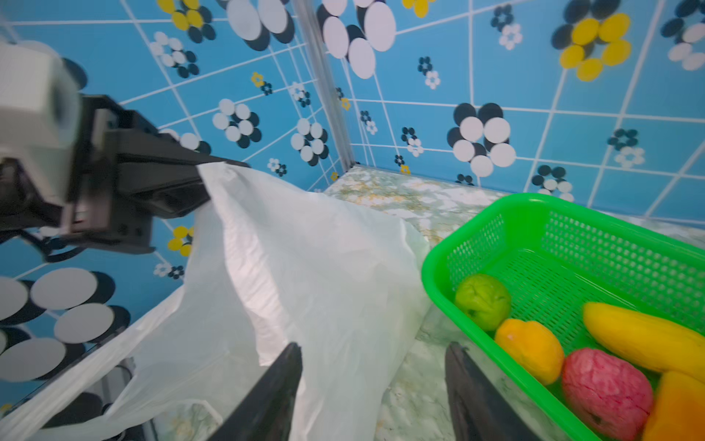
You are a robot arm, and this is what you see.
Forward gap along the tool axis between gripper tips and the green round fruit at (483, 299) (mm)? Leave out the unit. 174
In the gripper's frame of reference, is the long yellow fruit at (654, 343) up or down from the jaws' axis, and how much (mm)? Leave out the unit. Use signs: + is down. 145
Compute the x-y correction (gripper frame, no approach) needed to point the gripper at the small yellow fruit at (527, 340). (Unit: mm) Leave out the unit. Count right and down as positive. 179, 160
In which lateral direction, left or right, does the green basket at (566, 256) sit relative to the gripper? right
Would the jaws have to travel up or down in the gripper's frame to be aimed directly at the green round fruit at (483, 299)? down
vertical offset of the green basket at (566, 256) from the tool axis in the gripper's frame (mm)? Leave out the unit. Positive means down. 147
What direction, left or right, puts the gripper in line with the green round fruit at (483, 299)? right
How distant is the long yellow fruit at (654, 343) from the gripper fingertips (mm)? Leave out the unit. 351
